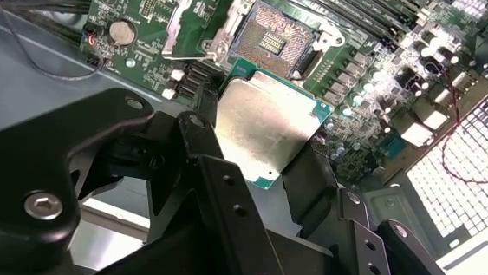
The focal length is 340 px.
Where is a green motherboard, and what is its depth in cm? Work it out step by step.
Location: (368, 24)
Opposite edges: (107, 60), (473, 60)
Span in the image = 473 - 107 = 366 px
Physical span ≈ 31.1 cm
Distance from the camera = focal length × physical span / span in the image = 340 × 31.1 / 366 = 28.9 cm
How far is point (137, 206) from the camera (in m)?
0.203
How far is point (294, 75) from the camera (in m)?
0.299
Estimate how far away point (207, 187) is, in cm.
8.2
